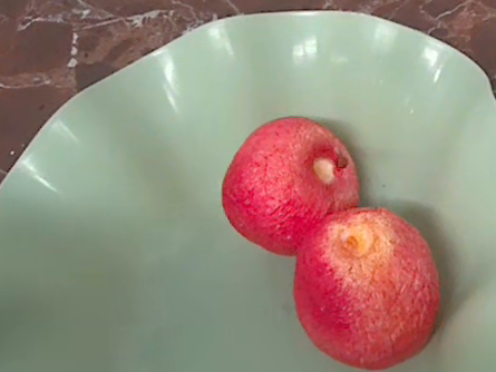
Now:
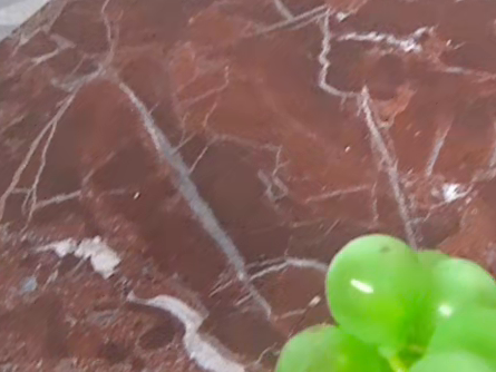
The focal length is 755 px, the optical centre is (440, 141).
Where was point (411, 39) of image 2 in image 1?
out of view
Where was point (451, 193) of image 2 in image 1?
out of view
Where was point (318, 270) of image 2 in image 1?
out of view
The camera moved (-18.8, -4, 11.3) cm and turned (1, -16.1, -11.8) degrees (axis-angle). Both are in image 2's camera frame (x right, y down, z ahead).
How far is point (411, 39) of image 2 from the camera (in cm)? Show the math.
Match in image 1: out of view, so can't triangulate
Depth by eye ≈ 43.5 cm
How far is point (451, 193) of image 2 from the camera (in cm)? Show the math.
Match in image 1: out of view, so can't triangulate
Depth by eye ≈ 35.8 cm
